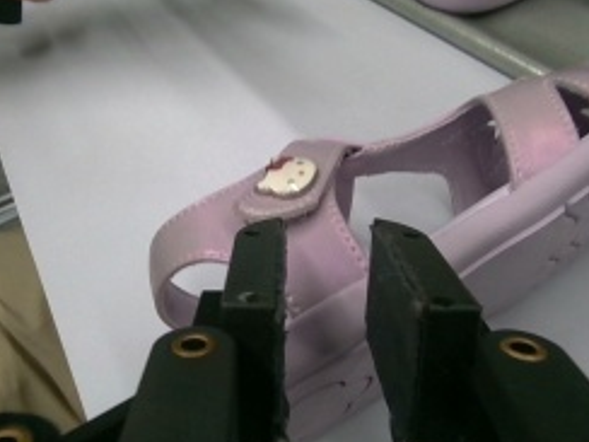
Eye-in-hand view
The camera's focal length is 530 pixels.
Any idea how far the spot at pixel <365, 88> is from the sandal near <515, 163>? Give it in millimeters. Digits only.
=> 146
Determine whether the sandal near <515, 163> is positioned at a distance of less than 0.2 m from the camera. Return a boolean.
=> True
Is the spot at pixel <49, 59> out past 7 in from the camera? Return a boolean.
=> True
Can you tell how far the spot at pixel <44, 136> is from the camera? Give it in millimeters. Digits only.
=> 270
